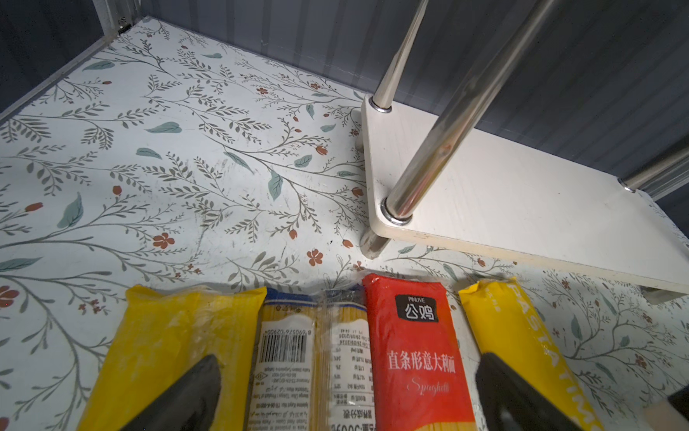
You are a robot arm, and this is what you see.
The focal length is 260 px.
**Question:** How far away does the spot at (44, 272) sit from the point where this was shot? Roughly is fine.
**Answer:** 0.18 metres.

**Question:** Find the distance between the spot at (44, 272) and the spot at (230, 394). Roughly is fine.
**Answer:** 0.16 metres.

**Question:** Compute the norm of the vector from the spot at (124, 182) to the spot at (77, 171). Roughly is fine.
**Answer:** 0.04 metres.

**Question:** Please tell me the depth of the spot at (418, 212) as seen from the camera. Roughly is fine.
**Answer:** 0.24 metres.

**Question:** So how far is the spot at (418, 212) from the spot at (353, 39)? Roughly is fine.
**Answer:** 0.36 metres.

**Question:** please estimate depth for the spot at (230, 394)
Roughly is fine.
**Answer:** 0.16 metres.

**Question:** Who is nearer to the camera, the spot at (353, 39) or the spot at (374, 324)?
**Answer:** The spot at (374, 324).

